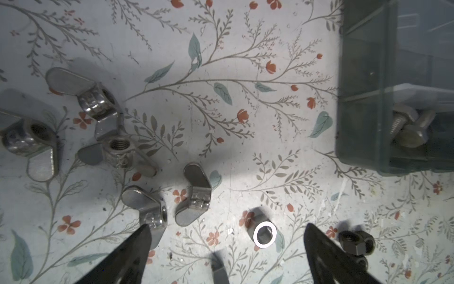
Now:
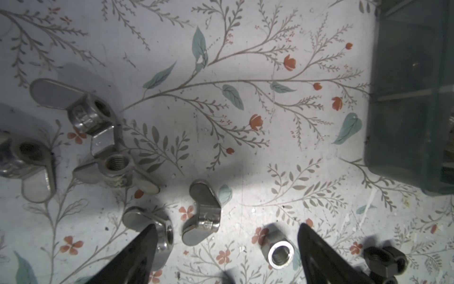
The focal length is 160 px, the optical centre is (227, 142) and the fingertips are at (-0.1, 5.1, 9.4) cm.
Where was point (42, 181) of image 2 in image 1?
[47, 160]
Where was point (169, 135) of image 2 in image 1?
[166, 124]
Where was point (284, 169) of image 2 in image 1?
[267, 158]
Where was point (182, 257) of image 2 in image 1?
[175, 238]
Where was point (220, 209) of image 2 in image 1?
[210, 191]
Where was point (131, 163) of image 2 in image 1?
[132, 145]
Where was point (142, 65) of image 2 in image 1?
[144, 62]
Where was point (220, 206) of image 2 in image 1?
[210, 188]
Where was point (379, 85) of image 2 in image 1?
[344, 89]
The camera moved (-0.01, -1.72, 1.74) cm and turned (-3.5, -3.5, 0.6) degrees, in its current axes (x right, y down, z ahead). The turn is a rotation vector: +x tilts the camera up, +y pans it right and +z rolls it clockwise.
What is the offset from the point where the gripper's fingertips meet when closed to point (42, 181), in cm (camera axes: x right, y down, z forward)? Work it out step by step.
Match in image 1: (47, 160)
Lens distortion: small
With the camera's turn undone = (47, 160) rotated by (3.5, 3.5, -0.6) degrees = (69, 151)
Parallax in y = 151 - 181 = -30 px
Pixels from centre = 151 - 142 = 9 px
Depth = (focal length · move down - pixels from centre · move ahead) / parallax = (160 · (-1.72) - 9 · 1.74) / (-30) = (-275.2 - 15.66) / (-30) = -290.86 / (-30) = 9.7 cm
Right of the camera ≈ -11.3 cm
Down from the camera ≈ 2.2 cm
Offset = (right, down, depth) - fingertips = (-11.3, 2.2, 9.7) - (-0.1, 5.1, 9.4) = (-11.2, -2.9, 0.3) cm
Between the fingers? no
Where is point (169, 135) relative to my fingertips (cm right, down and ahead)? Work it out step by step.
Match in image 1: (166, 124)
Lens distortion: small
With the camera's turn undone = (166, 124) rotated by (3.5, 3.5, -0.6) degrees = (176, 115)
Parallax in y = 115 - 135 = -20 px
Pixels from centre = 115 - 142 = -27 px
Depth = (focal length · move down - pixels from centre · move ahead) / parallax = (160 · (-1.72) - (-27) · 1.74) / (-20) = (-275.2 - (-46.98)) / (-20) = -228.22 / (-20) = 11.4 cm
Right of the camera = (x - centre x) · depth / focal length = (169 - 227) · 11.4 / 160 = -4.1 cm
Down from the camera = (y - centre y) · depth / focal length = (135 - 142) · 11.4 / 160 = -0.5 cm
Offset = (right, down, depth) - fingertips = (-4.1, -0.5, 11.4) - (-0.1, 5.1, 9.4) = (-4.0, -5.6, 2.0) cm
Between the fingers? no
